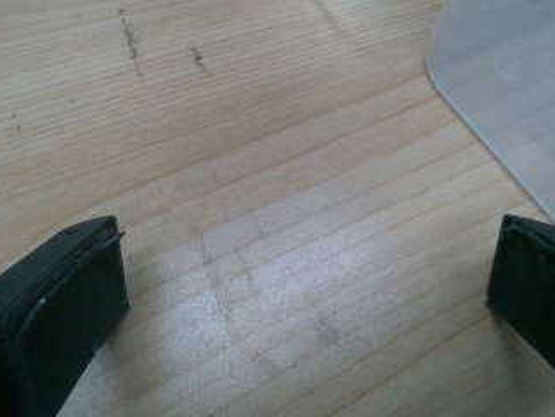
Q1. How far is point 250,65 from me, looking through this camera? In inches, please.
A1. about 5.2 in

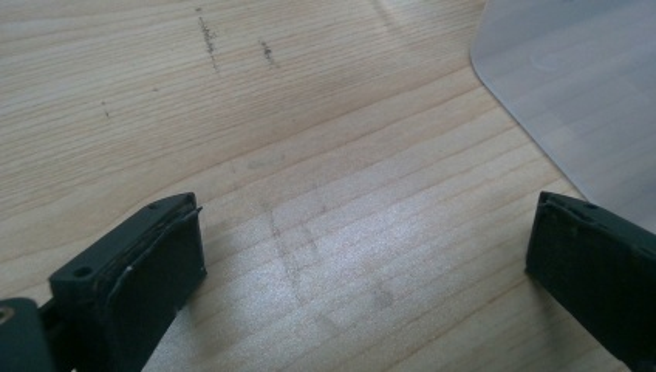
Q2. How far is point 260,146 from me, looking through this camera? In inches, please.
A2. about 4.5 in

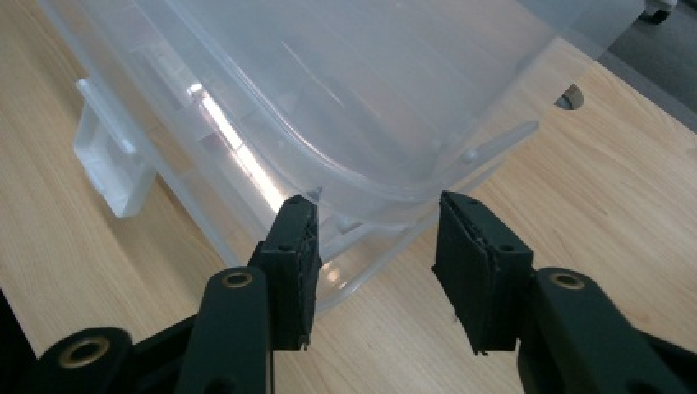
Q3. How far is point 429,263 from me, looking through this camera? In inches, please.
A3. about 11.3 in

